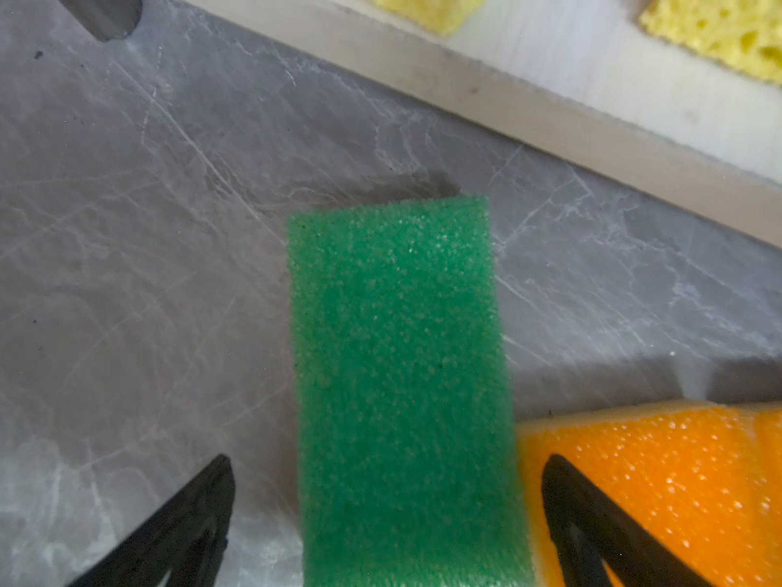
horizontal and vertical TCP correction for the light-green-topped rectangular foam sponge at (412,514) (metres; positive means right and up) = +0.008, -0.013
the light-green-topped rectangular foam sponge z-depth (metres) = 0.098
